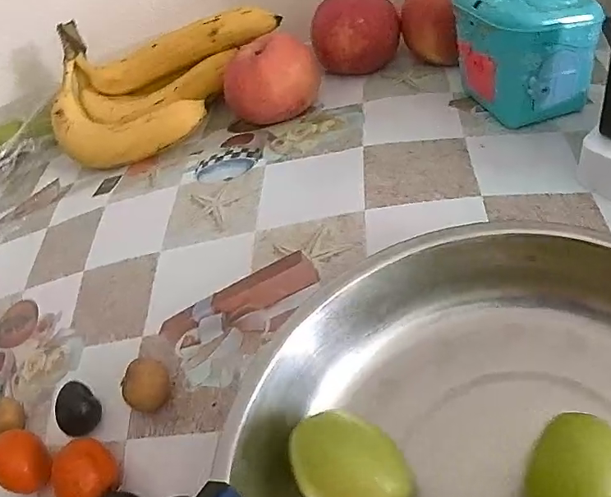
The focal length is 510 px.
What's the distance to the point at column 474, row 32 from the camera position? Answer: That's 28.5 cm.
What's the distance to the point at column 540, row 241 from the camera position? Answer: That's 20.5 cm.
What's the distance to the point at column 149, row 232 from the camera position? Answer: That's 33.2 cm.
